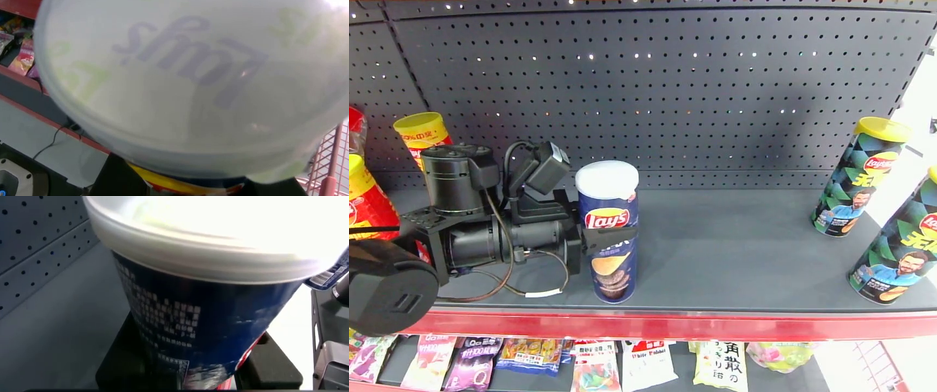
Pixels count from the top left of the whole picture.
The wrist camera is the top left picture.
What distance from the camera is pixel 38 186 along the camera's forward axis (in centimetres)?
32.2

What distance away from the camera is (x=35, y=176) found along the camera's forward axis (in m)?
0.330

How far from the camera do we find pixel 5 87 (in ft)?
4.366

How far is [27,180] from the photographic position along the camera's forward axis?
32.4 centimetres

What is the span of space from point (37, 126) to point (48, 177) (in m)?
1.083

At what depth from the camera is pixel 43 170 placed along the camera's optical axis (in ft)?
1.123

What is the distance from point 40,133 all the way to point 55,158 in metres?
0.179

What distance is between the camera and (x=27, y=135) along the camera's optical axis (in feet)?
3.970

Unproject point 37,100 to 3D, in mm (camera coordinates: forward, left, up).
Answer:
(1252, 828, -14)

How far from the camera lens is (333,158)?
1.240 feet

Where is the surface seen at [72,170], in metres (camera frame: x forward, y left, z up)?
(1.128, 0.553, -0.392)

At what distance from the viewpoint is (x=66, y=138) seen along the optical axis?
47.79 inches
